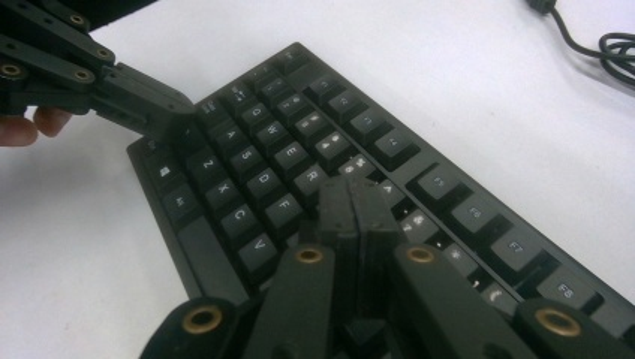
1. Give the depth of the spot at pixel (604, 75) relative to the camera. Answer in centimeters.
It's roughly 18.3 cm from the lens.
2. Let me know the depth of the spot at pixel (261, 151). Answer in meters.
0.171 m, roughly.
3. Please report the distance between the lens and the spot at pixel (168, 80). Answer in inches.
Roughly 9.7 in from the viewpoint.
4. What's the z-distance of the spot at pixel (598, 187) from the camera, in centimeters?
Roughly 15.0 cm.
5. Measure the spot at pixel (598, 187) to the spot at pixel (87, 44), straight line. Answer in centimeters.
Straight line: 24.7 cm.
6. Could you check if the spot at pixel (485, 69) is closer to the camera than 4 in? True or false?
false
